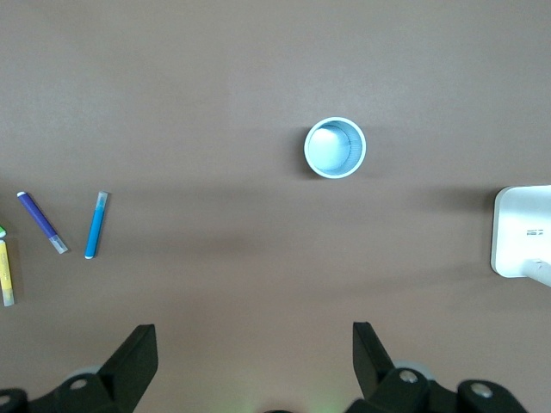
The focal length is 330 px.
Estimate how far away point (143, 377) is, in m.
0.135
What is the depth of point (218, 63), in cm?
56.0
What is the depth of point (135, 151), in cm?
59.0
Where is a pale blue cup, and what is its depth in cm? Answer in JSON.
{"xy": [336, 146], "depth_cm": 57.3}
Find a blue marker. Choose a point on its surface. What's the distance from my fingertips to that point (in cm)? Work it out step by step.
Where the fingertips would meet: pixel (255, 329), depth ≈ 16.4 cm
Blue marker: pixel (102, 197), depth ≈ 60.2 cm
Ahead = object depth - fingertip depth = 60.2 - 16.4 = 43.8 cm
Right of the fingertips ≈ -30.8 cm
Down from the fingertips ≈ -7.9 cm
Total distance = √(ahead² + right² + down²) = √(43.8² + (-30.8)² + (-7.9)²) = 54.1 cm
